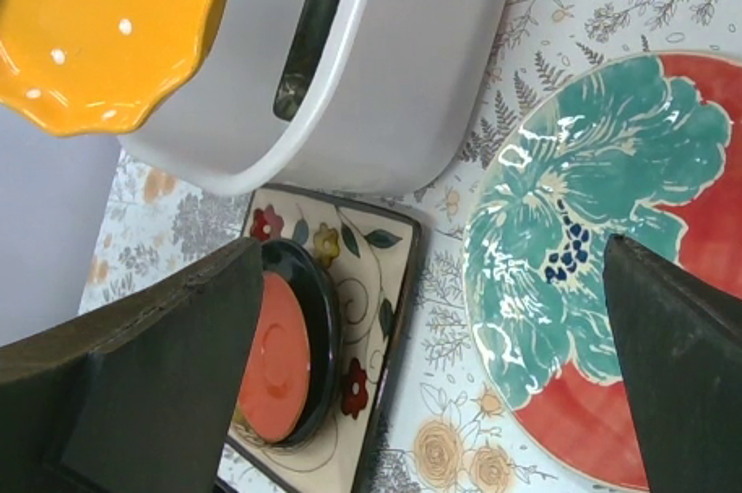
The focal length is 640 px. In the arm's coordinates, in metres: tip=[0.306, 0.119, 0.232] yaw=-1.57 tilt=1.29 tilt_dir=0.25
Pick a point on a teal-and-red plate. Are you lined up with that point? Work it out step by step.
Teal-and-red plate: pixel (695, 154)
Spot straight below the gripper: (730, 320)
Offset right in the picture ≈ -0.001 m
Offset up in the picture ≈ 0.080 m
Picture right, in the arm's axes = (cos(yaw), sin(yaw)) = (cos(-1.57), sin(-1.57)) = (0.001, -1.000)
Picture up, in the arm's axes = (-sin(yaw), cos(yaw)) = (1.000, 0.001)
Move = offset right * picture right + offset up * picture up = -0.001 * (0.001, -1.000) + 0.080 * (1.000, 0.001) = (0.080, 0.001) m
Goal = tip + move = (0.306, 0.119) + (0.080, 0.001) = (0.386, 0.120) m
Length of the move = sqrt(0.080^2 + 0.001^2) = 0.080 m
Lined up (within 0.02 m)? 0.080 >= 0.02, so no
